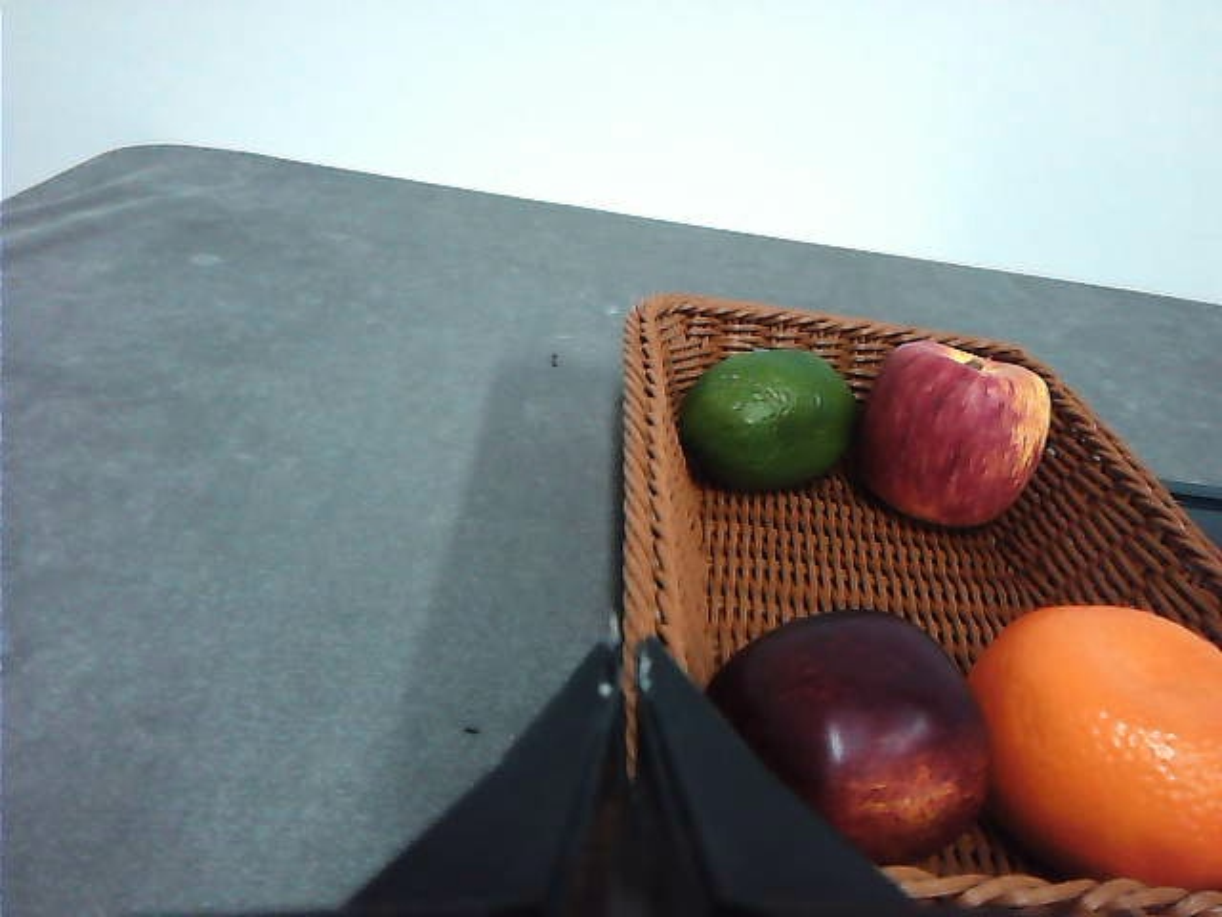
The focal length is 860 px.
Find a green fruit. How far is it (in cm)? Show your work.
Location: (768, 419)
Endpoints: (763, 349), (773, 490)
Span in pixels = √((773 - 763)² + (490 - 349)²) = 141 px
Physical span ≈ 5.8 cm
Depth = focal length × physical span / span in pixels = 860 × 5.8 / 141 = 35.4 cm
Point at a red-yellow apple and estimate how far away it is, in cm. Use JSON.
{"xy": [953, 432], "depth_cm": 33.1}
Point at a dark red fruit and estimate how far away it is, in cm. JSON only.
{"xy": [863, 726], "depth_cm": 19.2}
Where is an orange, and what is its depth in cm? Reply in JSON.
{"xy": [1108, 734], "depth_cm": 20.5}
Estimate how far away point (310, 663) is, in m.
0.27
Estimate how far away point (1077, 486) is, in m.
0.34
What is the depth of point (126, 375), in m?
0.39
